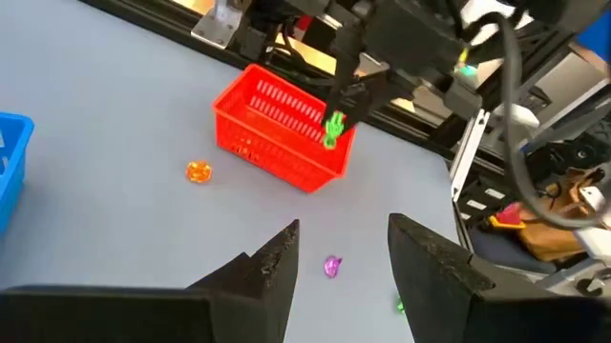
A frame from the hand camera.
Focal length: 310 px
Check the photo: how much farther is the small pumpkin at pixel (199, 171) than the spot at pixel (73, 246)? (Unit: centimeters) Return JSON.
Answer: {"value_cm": 7.9}
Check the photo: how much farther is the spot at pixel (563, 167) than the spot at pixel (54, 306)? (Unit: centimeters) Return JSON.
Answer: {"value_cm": 53.6}
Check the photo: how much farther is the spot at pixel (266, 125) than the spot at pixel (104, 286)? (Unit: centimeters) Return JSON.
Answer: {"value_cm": 17.3}
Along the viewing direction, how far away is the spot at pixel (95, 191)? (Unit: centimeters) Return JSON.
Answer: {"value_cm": 25.7}
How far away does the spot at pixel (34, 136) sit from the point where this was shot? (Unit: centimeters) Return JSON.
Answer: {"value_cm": 26.3}
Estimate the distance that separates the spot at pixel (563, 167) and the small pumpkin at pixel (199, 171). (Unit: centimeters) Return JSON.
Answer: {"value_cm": 64.3}
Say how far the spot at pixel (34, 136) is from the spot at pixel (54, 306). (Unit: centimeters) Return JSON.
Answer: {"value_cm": 31.1}
